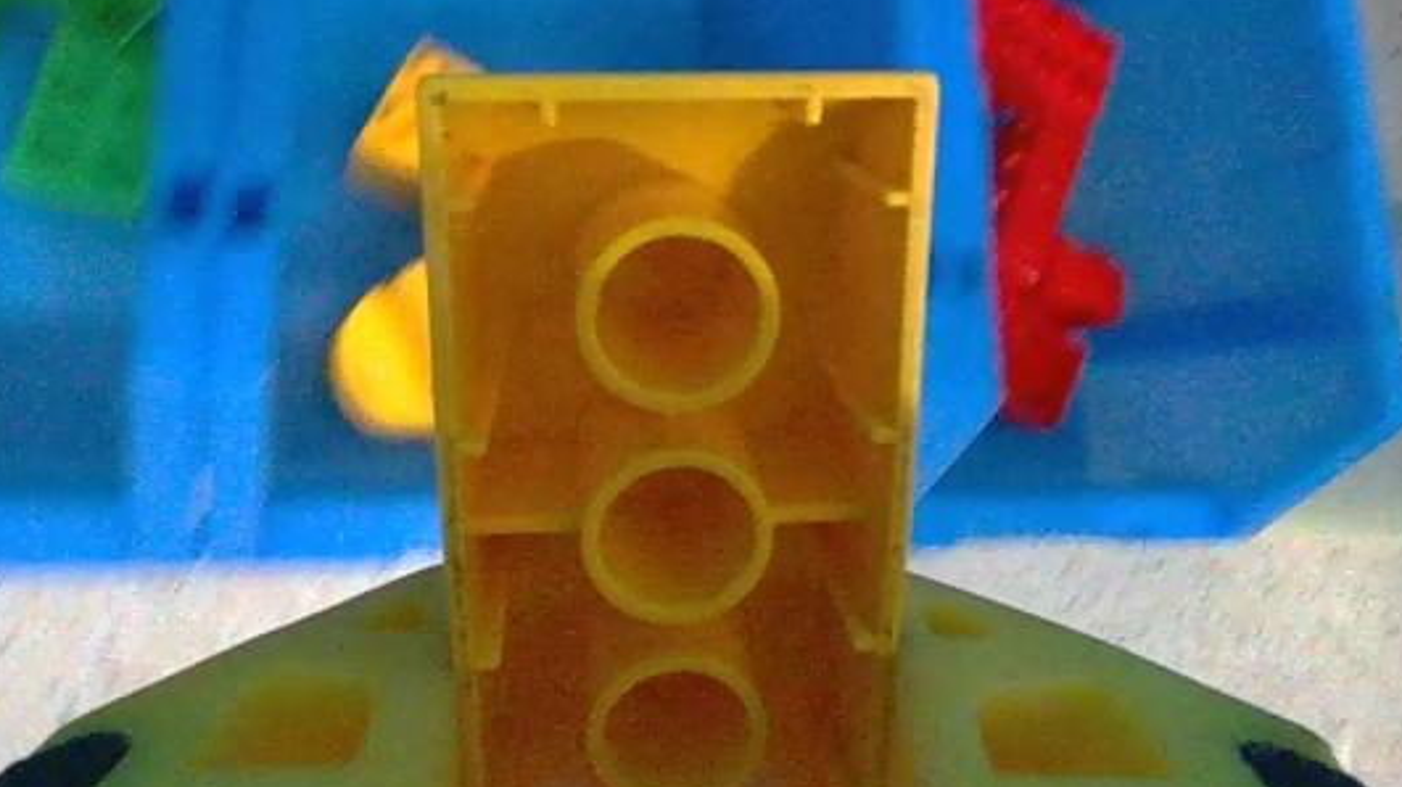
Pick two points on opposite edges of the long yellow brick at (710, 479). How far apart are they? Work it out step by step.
Physical size ≈ 3.1 cm
Endpoints: (439, 479), (912, 479)
Size in pixels = 912 - 439 = 473 px
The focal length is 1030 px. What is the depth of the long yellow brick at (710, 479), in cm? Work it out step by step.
Depth = focal length * physical size / size in pixels = 1030 * 3.1 / 473 = 6.8 cm
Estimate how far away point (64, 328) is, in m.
0.260
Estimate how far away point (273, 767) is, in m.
0.065
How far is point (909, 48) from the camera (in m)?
0.236
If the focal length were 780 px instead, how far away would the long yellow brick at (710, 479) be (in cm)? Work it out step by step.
Depth = focal length * physical size / size in pixels = 780 * 3.1 / 473 = 5.1 cm
